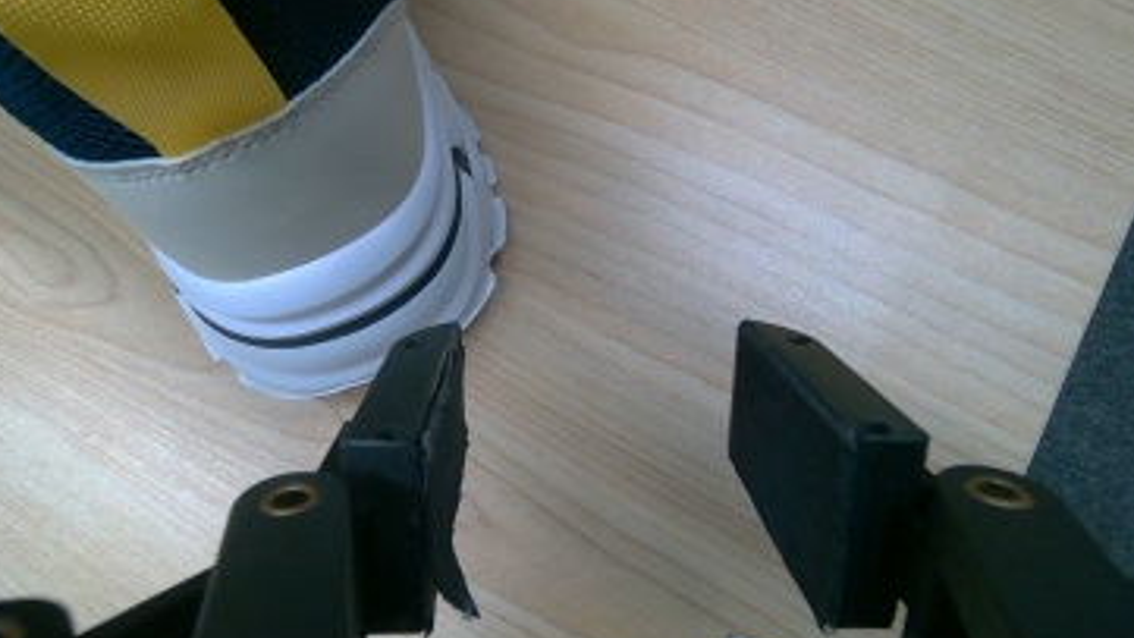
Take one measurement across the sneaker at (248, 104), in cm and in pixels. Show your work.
Real span ≈ 6.4 cm
Endpoints: (94, 190), (407, 16)
Span in the image = √((407 − 94)² + (190 − 16)²) = 358 px
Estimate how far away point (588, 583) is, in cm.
15.8
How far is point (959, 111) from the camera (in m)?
0.18
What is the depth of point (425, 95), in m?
0.15
